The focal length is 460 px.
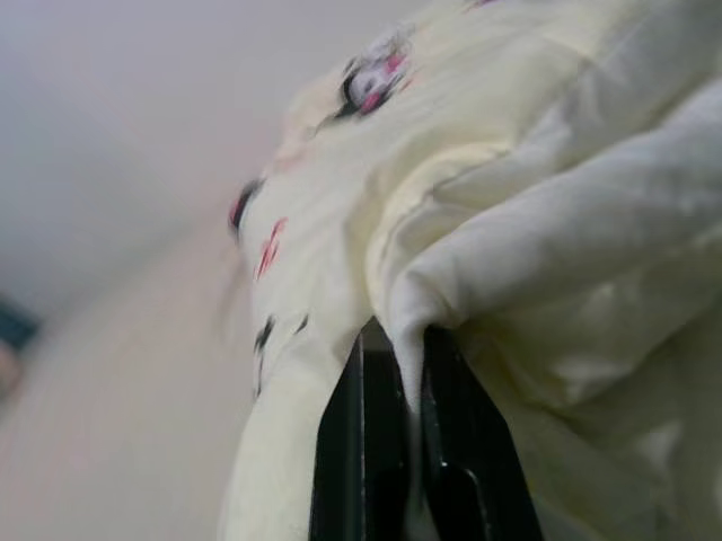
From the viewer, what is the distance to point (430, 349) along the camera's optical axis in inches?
3.14

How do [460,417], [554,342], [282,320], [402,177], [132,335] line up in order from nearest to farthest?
[460,417] < [554,342] < [402,177] < [282,320] < [132,335]

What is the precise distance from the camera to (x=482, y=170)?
0.391 ft

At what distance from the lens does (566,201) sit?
92 millimetres

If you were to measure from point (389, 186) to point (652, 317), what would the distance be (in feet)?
0.26

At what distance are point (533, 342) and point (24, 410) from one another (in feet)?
3.46

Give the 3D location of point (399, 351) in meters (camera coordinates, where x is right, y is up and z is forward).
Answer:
(0.007, -0.015, 0.080)

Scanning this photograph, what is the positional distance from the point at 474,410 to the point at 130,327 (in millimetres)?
861

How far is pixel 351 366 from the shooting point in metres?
0.08

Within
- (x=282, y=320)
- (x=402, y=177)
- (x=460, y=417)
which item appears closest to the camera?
(x=460, y=417)

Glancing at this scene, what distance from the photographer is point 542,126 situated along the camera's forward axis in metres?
0.13

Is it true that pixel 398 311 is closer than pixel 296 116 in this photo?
Yes

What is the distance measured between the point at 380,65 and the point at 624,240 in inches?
27.31

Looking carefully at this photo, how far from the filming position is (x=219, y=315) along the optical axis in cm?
58.2

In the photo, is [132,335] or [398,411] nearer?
[398,411]

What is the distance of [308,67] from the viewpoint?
88.6 centimetres

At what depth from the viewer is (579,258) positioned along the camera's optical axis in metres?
0.09

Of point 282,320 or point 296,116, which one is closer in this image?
point 282,320

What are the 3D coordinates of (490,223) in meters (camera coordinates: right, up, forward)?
(0.026, 0.009, 0.092)

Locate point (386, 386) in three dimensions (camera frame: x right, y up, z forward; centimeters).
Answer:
(0.4, -2.0, 7.6)

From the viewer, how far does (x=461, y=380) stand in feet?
0.25

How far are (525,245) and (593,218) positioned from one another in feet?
0.05

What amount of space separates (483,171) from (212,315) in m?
0.54
